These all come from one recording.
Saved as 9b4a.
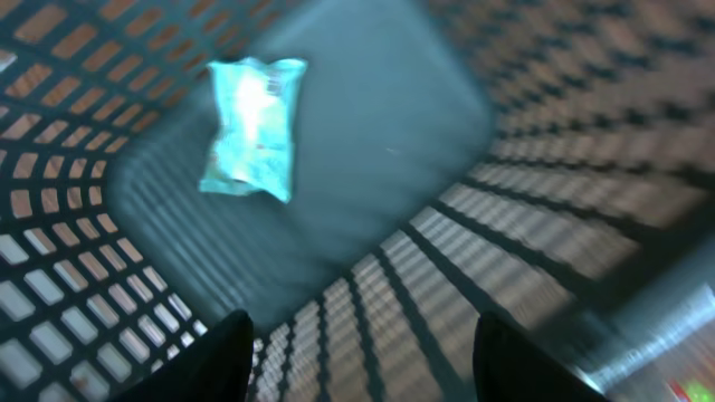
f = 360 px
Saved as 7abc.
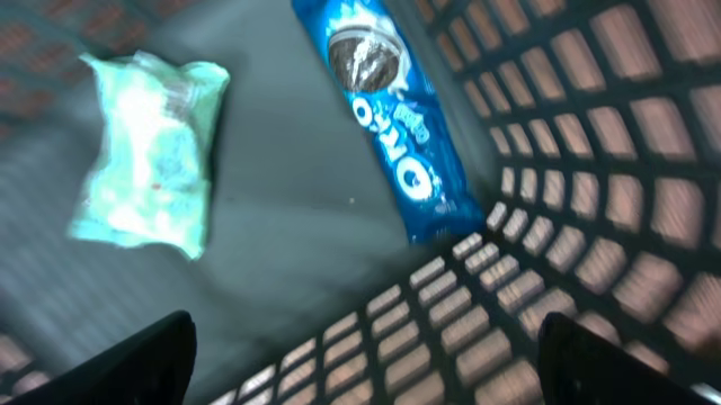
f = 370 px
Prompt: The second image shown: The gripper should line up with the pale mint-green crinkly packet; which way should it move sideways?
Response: Left.

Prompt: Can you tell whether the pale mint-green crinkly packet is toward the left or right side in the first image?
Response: Left.

